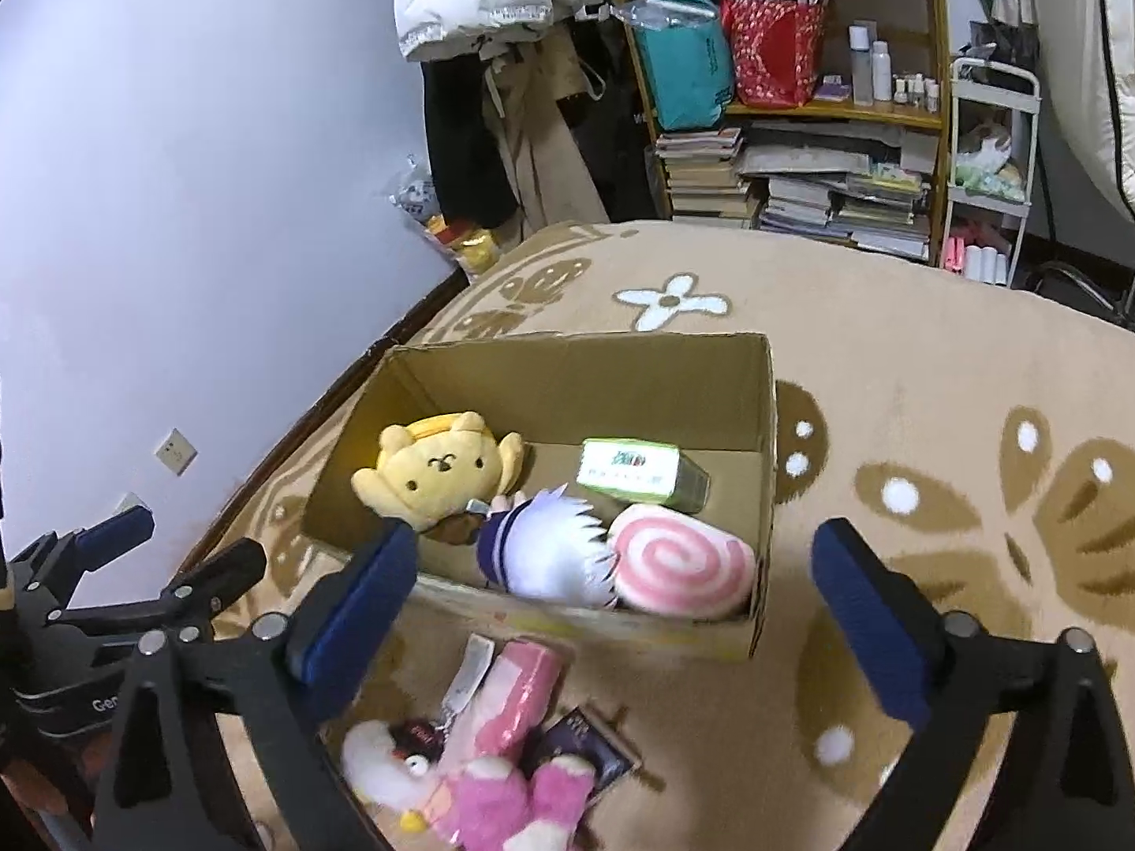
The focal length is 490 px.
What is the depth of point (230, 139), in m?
0.726
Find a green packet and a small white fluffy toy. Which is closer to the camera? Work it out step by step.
Green packet: pixel (636, 472), depth ≈ 24.1 cm
Small white fluffy toy: pixel (380, 768), depth ≈ 18.1 cm
Depths: 18.1 < 24.1
Closer to the camera: small white fluffy toy
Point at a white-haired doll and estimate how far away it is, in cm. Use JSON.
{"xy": [550, 546], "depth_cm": 22.5}
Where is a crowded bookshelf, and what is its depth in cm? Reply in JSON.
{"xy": [806, 98], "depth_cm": 85.6}
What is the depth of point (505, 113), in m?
0.967
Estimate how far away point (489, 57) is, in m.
0.852
